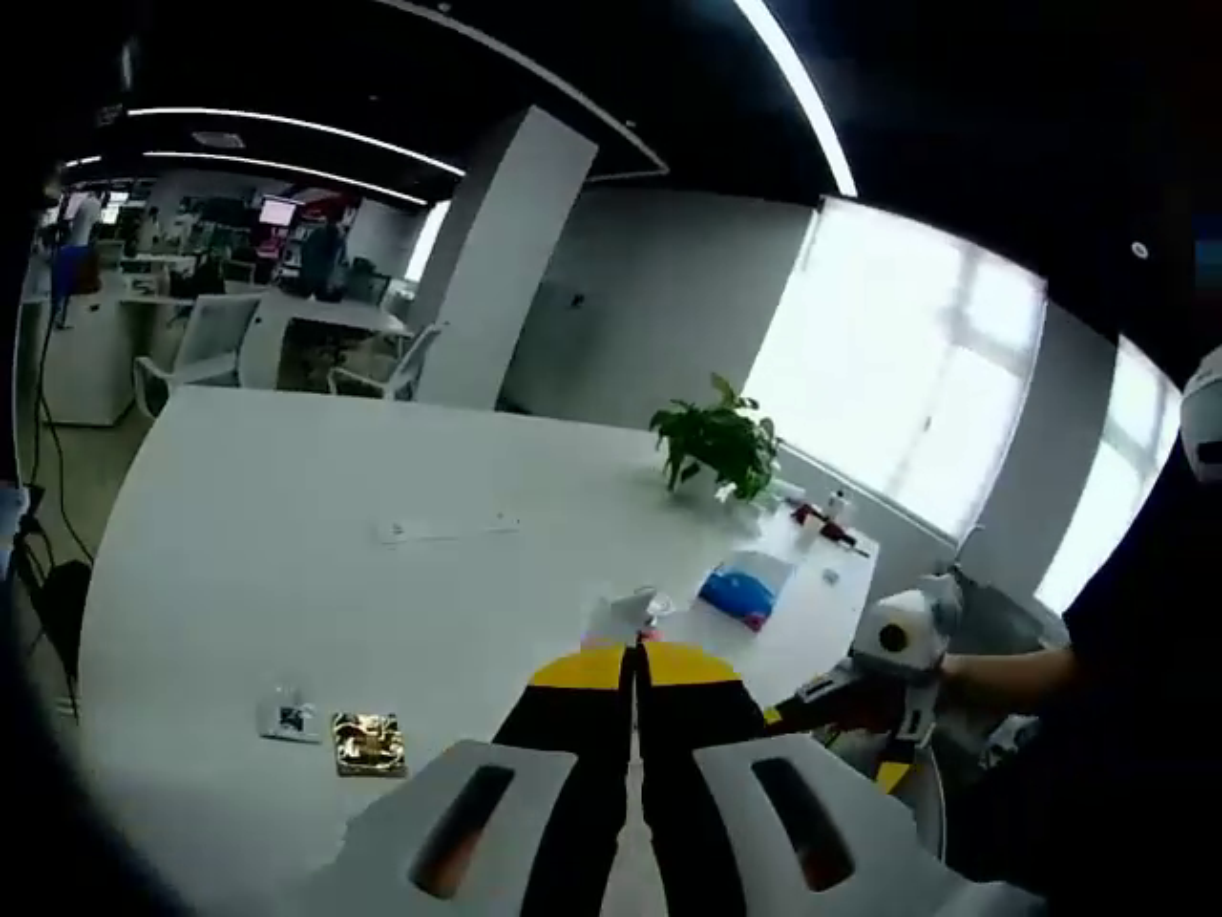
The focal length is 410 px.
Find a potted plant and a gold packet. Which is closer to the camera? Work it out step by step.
Potted plant: at (715, 444), depth ≈ 107.5 cm
Gold packet: at (367, 736), depth ≈ 23.9 cm
Depths: 23.9 < 107.5
Closer: gold packet
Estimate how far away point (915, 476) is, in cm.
194.2
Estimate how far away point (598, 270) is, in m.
3.412
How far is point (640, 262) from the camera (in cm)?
315.0
